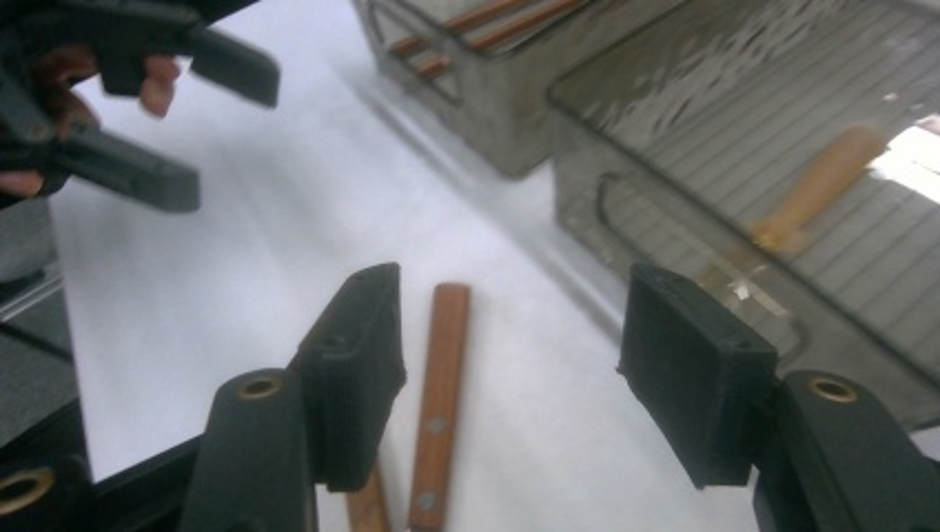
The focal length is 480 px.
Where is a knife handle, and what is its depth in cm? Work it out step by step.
Pixel: (437, 404)
Endpoints: (422, 406), (457, 410)
Span in pixels = sqrt((457 - 422)^2 + (410 - 406)^2) = 35 px
Physical span: about 1.4 cm
Depth = focal length * physical span / span in pixels = 480 * 1.4 / 35 = 19.2 cm
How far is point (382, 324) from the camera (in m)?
0.08
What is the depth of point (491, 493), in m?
0.18
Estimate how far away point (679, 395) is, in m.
0.08
